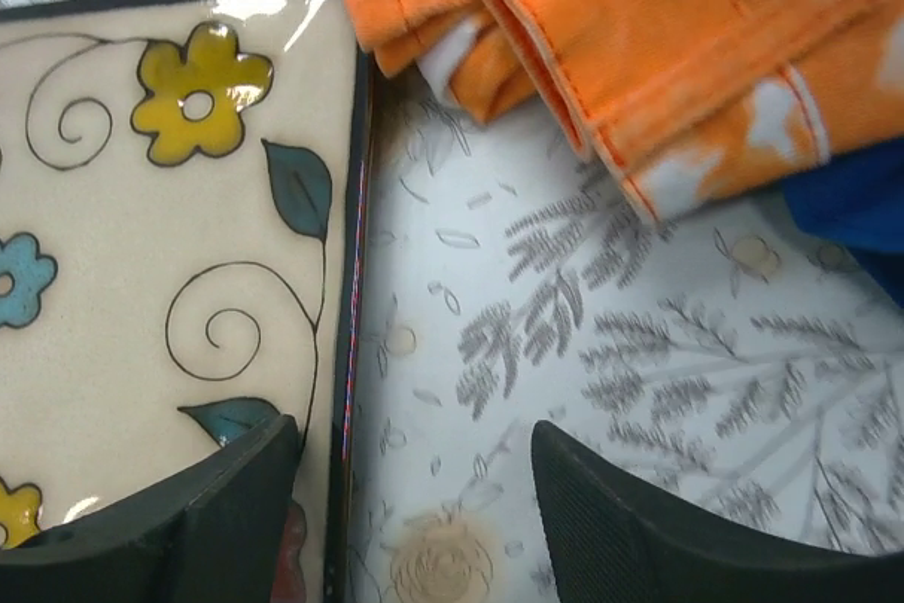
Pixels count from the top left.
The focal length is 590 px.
Query: How far do I shift left or right to line up with the floral square plate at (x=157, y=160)? Use mm.
Result: left by 81mm
Query: if the hand moves 64mm straight ahead, does it still fall short of the floral square plate
Answer yes or no.
Result: yes
